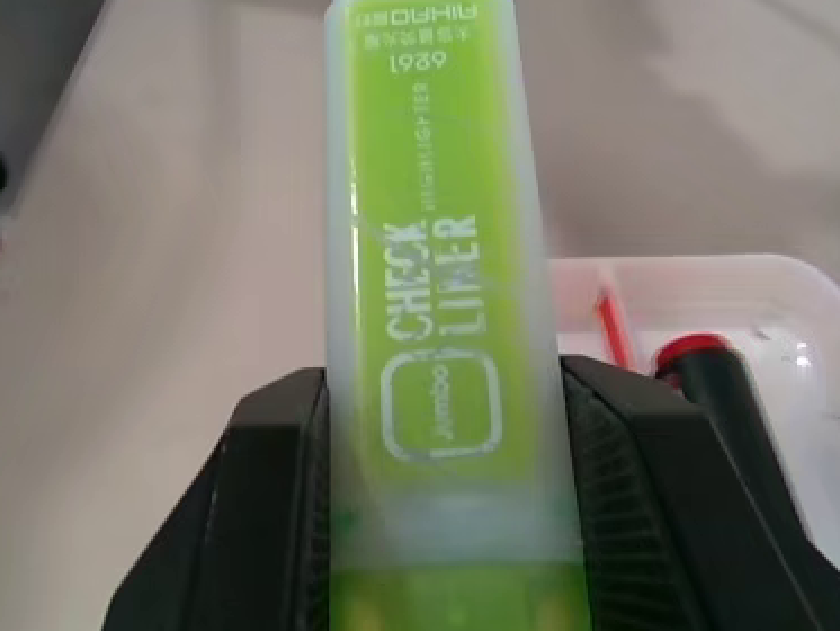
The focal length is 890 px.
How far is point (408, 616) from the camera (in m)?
0.082
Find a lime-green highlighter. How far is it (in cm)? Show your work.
Position in the image: (431, 467)
Edges: (332, 415), (566, 415)
Span in pixels = 566 − 332 = 234 px
Physical span ≈ 2.4 cm
Distance from the camera = focal length × physical span / span in pixels = 890 × 2.4 / 234 = 9.1 cm
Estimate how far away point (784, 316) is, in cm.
20.0
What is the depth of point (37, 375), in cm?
19.9
